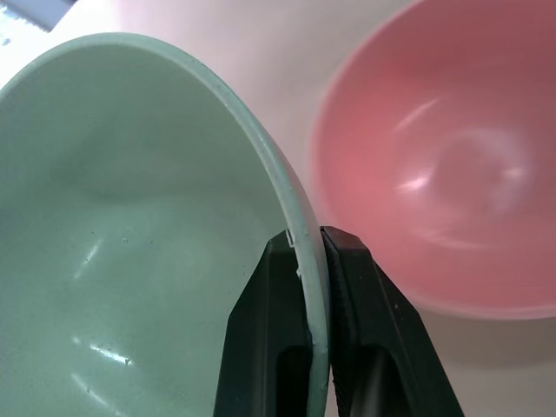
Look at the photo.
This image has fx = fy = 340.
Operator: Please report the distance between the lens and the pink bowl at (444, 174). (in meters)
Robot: I'd say 0.177 m.
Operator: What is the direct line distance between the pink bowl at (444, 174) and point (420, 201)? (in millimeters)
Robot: My estimate is 19 mm.
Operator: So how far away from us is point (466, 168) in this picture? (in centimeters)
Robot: About 17.3 cm.
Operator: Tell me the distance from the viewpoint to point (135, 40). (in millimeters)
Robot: 80 mm.
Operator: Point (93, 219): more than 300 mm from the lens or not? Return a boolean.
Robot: false
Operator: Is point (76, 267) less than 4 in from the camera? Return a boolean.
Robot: false
